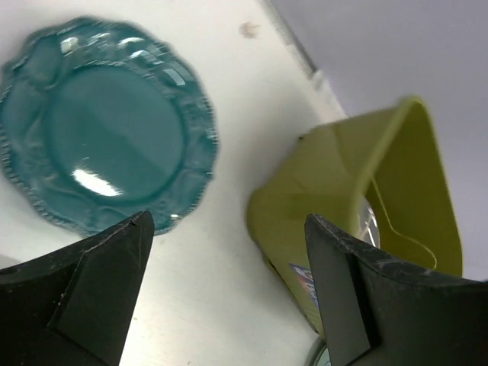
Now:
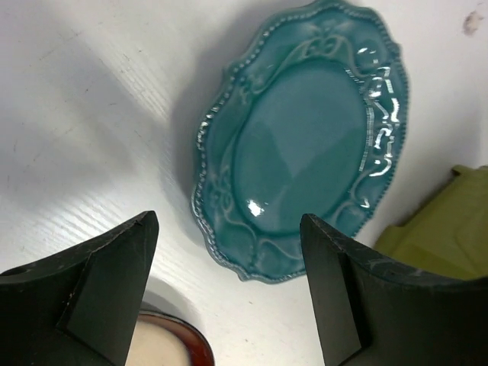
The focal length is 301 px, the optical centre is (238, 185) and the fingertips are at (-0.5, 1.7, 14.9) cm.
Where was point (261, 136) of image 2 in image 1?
[69, 121]
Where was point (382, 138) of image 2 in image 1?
[192, 114]
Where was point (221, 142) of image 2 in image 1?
[20, 123]
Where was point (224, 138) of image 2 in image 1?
[23, 120]
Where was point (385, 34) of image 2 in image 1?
[147, 38]
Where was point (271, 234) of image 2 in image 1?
[114, 202]
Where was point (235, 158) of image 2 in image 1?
[48, 140]
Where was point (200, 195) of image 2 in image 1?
[9, 163]
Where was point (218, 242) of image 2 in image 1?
[44, 203]
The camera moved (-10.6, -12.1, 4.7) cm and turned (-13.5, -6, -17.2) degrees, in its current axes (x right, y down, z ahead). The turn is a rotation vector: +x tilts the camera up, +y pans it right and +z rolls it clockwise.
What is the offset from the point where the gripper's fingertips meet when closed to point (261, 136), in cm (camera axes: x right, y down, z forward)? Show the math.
Match in image 1: (69, 121)
Lens distortion: small
Corrected for the turn = (69, 121) rotated by (13.5, 6, 17.2) degrees = (132, 1)
Shift in y = 1 - 136 = -135 px
Pixels from centre = 1 - 185 = -184 px
Depth = (focal length * move down - pixels from centre * move ahead) / shift = (301 * (-12.1) - (-184) * 4.7) / (-135) = (-3642.1 - (-864.8)) / (-135) = -2777.3 / (-135) = 20.6 cm
Right of the camera = (x - centre x) * depth / focal length = (261 - 238) * 20.6 / 301 = 1.6 cm
Down from the camera = (y - centre y) * depth / focal length = (136 - 185) * 20.6 / 301 = -3.4 cm
Offset = (right, down, depth) - fingertips = (1.6, -3.4, 20.6) - (-0.5, 1.7, 14.9) = (2.1, -5.1, 5.7) cm
Between the fingers? no
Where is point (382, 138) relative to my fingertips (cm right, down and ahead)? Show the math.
Match in image 1: (192, 114)
Lens distortion: small
Corrected for the turn = (192, 114) rotated by (13.5, 6, 17.2) degrees = (257, 28)
Shift in x = 257 - 382 = -125 px
Pixels from centre = 257 - 238 = 19 px
Depth = (focal length * move right - pixels from centre * move ahead) / shift = (301 * (-10.6) - 19 * 4.7) / (-125) = (-3190.6 - 89.3) / (-125) = -3279.9 / (-125) = 26.2 cm
Right of the camera: about 12.7 cm
Down from the camera: about -4.2 cm
Offset = (right, down, depth) - fingertips = (12.7, -4.2, 26.2) - (-0.5, 1.7, 14.9) = (13.2, -5.9, 11.3) cm
Between the fingers? no
